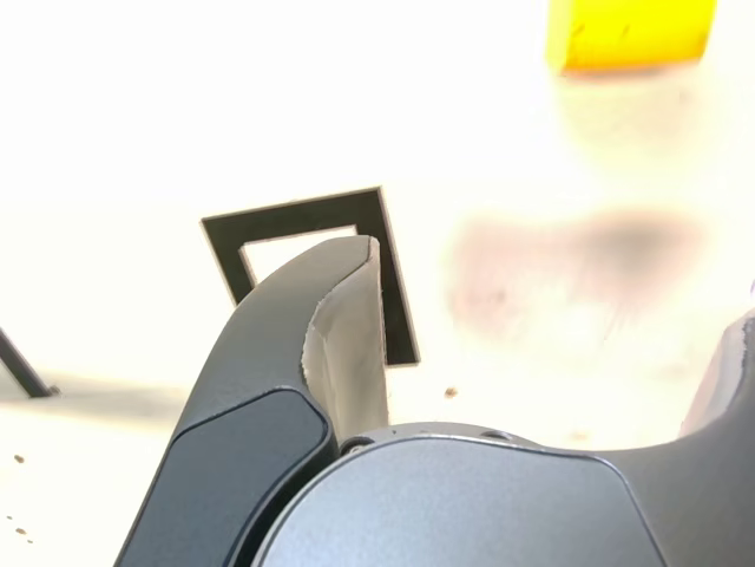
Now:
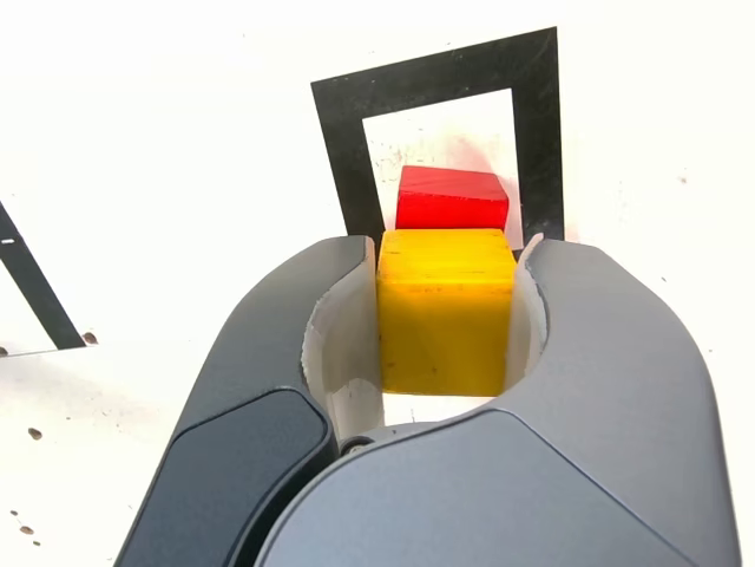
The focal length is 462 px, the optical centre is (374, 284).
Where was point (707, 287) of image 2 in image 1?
[534, 373]
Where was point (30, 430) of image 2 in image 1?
[15, 456]
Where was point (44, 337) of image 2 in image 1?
[17, 389]
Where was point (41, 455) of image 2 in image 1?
[27, 474]
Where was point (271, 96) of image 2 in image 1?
[171, 225]
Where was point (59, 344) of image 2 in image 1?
[30, 394]
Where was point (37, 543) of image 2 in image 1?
[30, 542]
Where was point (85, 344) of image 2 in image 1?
[51, 394]
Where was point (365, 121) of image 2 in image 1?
[245, 244]
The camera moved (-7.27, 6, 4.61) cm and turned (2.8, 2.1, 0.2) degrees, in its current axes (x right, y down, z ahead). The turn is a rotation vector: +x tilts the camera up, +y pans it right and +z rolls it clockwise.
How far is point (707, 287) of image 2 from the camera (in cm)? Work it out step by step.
In image 1: (534, 373)
Lens distortion: small
With the camera's turn undone = (534, 373) rotated by (-2.8, -2.1, -0.2) degrees = (517, 395)
Shift in x = 517 - 707 = -190 px
Pixels from centre = 517 - 374 = 143 px
Depth = (focal length * move right - pixels from centre * move ahead) / shift = (462 * (-7.27) - 143 * 4.61) / (-190) = (-3358.74 - 659.23) / (-190) = -4017.97 / (-190) = 21.1 cm
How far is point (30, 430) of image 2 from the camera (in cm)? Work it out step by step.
In image 1: (15, 456)
Lens distortion: small
With the camera's turn undone = (15, 456) rotated by (-2.8, -2.1, -0.2) degrees = (-20, 489)
Shift in y = 489 - 430 = 59 px
Pixels from centre = 489 - 284 = 205 px
Depth = (focal length * move down - pixels from centre * move ahead) / shift = (462 * 6 - 205 * 4.61) / 59 = (2772 - 945.05) / 59 = 1826.95 / 59 = 31.0 cm
